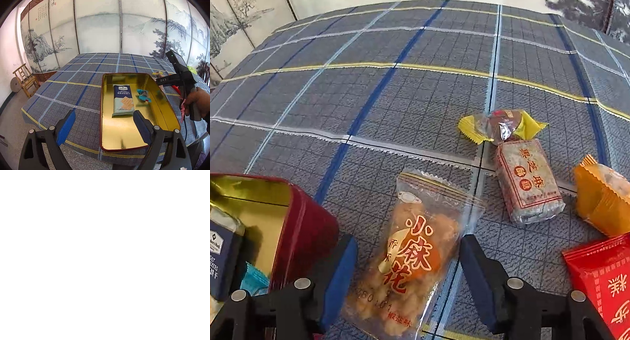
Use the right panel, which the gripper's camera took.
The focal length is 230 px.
Prompt: nearer the camera? the tin at pixel <311, 222> or the spot at pixel <422, 25>
Response: the tin at pixel <311, 222>

Prompt: Estimate the distance that separates the spot at pixel <294, 126> and the tin at pixel <311, 222>.
Response: 5.4in

Prompt: What's the distance between the spot at pixel <227, 68> and the spot at pixel <436, 61>?
Response: 61.5in

Prompt: Which one is deeper in the image, the spot at pixel <322, 112> or the spot at pixel <418, 255>?
Response: the spot at pixel <322, 112>

Prompt: How far away does the spot at pixel <294, 126> sit from the point where this was shot?
Response: 7.8in

Prompt: What depth would a depth sensor at the camera report for the spot at pixel <436, 61>?
Response: 8.9in

